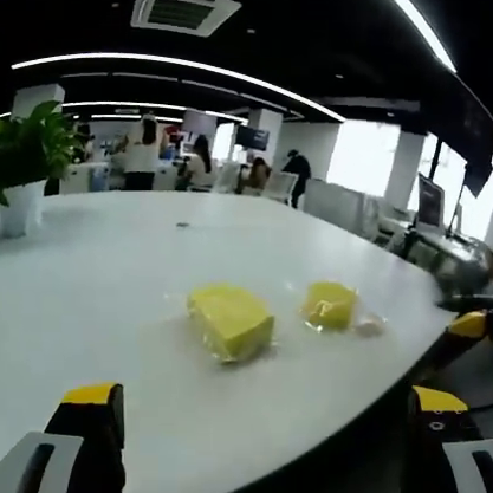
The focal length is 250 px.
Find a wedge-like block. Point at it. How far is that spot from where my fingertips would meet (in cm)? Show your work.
Where the fingertips would meet: pixel (260, 370), depth ~ 12.4 cm
Wedge-like block: pixel (228, 323), depth ~ 25.1 cm
Ahead = object depth - fingertip depth = 25.1 - 12.4 = 12.7 cm
Right of the fingertips ~ -3.5 cm
Down from the fingertips ~ 0.0 cm
Straight-line distance = sqrt(ahead**2 + right**2 + down**2) = sqrt(12.7**2 + (-3.5)**2 + 0.0**2) = 13.2 cm
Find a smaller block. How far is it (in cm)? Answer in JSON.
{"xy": [330, 305], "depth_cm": 33.9}
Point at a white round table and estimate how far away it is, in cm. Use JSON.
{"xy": [53, 305], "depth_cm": 24.4}
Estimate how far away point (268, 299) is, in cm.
38.9
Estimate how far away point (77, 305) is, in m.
0.263
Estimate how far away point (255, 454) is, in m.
0.161
